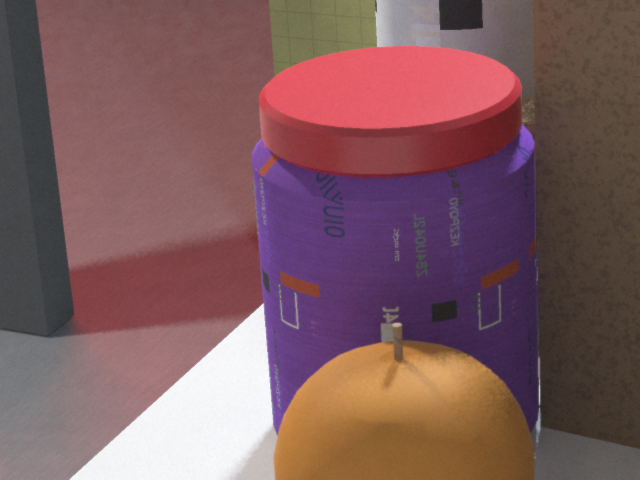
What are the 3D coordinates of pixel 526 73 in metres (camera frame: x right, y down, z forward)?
(0.079, -0.064, 0.740)

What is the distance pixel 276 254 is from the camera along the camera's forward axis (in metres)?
0.57

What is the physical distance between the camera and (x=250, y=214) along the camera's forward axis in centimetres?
283.1

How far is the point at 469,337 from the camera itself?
56.7 cm

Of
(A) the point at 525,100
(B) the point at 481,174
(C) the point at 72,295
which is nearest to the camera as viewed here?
(B) the point at 481,174

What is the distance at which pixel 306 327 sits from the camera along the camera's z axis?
573mm

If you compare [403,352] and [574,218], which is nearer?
[403,352]

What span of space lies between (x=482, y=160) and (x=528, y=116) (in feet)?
0.47

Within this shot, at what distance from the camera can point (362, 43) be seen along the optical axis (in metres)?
2.37

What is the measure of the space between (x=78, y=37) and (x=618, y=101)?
10.494 ft

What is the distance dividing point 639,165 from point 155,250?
219.2 cm

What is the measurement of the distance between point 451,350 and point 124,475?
129 mm

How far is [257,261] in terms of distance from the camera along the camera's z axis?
8.772 feet

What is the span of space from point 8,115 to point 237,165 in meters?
0.69

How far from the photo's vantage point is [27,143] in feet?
7.85

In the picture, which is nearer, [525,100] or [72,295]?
[525,100]

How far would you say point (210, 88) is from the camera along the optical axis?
3.37 m

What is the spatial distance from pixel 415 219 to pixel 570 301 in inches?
2.84

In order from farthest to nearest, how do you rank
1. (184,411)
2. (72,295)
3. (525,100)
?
(72,295)
(525,100)
(184,411)

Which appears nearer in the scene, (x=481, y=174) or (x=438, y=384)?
(x=438, y=384)

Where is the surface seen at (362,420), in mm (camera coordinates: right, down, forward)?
(11, 47, 505)

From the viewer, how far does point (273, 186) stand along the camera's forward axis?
56.4cm

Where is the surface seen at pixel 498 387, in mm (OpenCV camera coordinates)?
(48, 40, 523)
